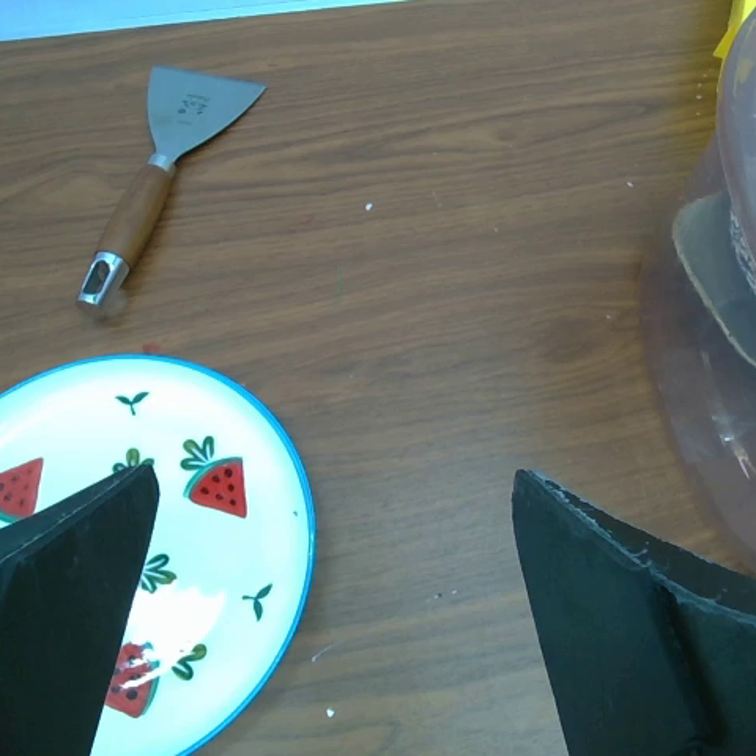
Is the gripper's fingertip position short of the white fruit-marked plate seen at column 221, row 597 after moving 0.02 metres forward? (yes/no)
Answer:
Yes.
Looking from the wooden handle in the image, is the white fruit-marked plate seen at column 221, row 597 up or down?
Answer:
Down.
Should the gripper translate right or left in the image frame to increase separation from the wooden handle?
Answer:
Right.
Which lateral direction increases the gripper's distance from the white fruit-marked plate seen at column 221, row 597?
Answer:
Right.
